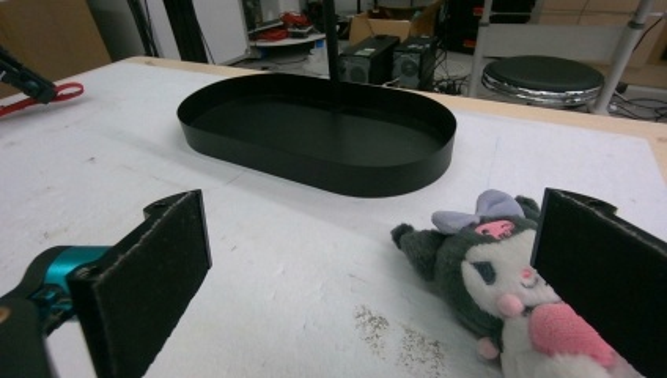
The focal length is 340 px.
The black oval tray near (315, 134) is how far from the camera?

approximately 35.8 centimeters

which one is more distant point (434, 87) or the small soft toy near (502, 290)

point (434, 87)

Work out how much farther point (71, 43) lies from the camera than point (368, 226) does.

approximately 137.7 centimeters

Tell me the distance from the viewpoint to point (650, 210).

approximately 24.2 centimeters

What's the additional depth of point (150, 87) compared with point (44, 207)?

approximately 22.4 centimeters

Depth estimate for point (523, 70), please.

approximately 100.3 centimeters

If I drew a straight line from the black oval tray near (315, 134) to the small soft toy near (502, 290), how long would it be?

approximately 25.1 centimeters

